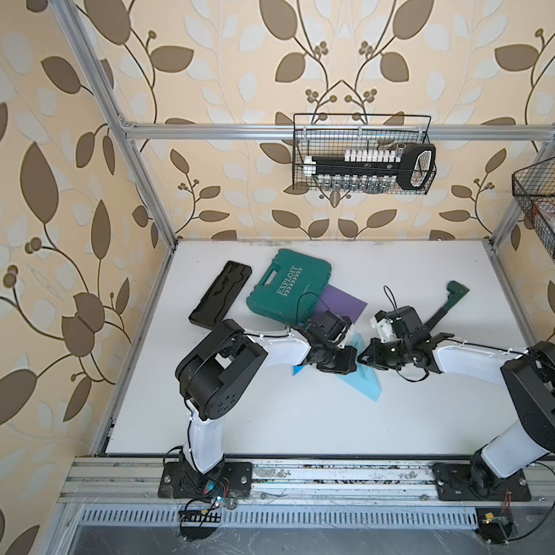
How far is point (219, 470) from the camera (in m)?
0.674
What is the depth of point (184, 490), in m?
0.688
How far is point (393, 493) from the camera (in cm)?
73.5
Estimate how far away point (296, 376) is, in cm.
91.2
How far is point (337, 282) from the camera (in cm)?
112.8
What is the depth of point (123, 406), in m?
0.867
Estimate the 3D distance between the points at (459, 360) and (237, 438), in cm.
59.3
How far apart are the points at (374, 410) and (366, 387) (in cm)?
5.7
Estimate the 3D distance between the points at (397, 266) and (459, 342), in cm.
58.8
